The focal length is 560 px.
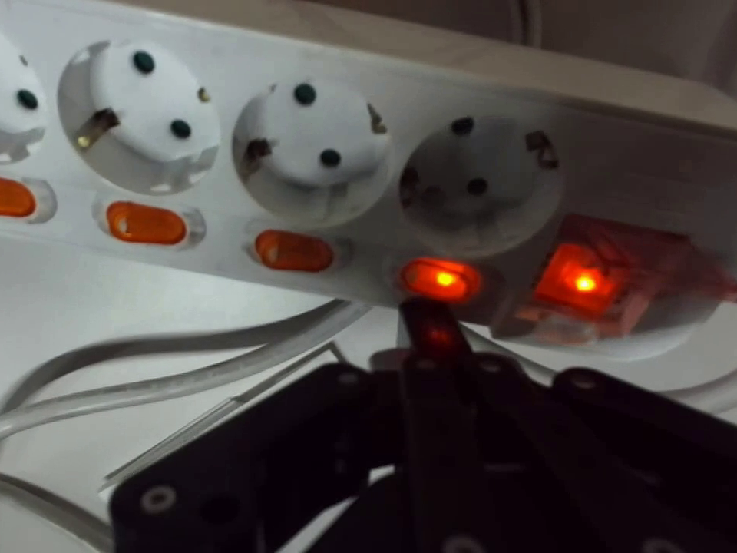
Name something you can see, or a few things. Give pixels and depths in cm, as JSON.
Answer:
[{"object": "big main switch", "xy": [581, 283], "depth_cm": 14.9}]

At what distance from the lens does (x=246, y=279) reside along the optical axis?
15.8cm

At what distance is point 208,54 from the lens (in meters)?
0.121

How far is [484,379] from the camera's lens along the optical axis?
0.125m

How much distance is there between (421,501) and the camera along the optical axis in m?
0.077

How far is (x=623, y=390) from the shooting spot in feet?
0.400

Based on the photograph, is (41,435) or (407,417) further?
(41,435)

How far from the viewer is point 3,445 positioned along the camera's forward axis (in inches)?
9.28

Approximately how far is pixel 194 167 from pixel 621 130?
10.1cm

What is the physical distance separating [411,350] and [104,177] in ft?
0.293

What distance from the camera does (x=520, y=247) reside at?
5.72 inches

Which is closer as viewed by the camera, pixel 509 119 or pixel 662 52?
pixel 509 119

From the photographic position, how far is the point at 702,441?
10.6 cm

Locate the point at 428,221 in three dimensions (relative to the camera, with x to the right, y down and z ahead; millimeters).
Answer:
(16, -14, 150)

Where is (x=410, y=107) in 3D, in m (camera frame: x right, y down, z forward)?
(0.009, -0.038, 0.126)

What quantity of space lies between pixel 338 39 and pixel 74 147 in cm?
7.1

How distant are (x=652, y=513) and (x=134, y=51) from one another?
135 mm

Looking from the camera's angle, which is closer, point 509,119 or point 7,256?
point 509,119
